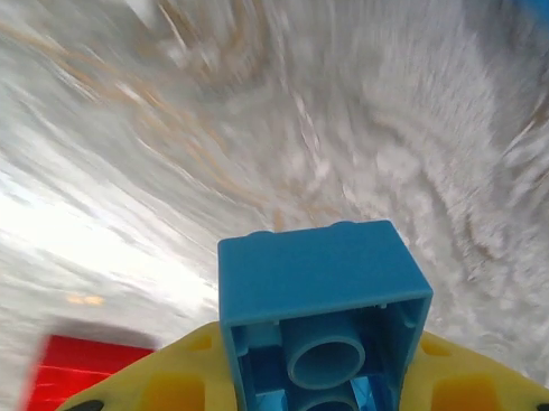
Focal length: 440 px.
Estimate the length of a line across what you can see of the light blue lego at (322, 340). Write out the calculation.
Physical span ≈ 3.0 cm
Opposite edges: (226, 343), (418, 339)
Apparent span = √((418 − 226)² + (343 − 339)²) = 192 px
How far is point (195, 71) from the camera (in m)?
0.168
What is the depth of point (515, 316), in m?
0.272
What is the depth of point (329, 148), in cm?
19.6
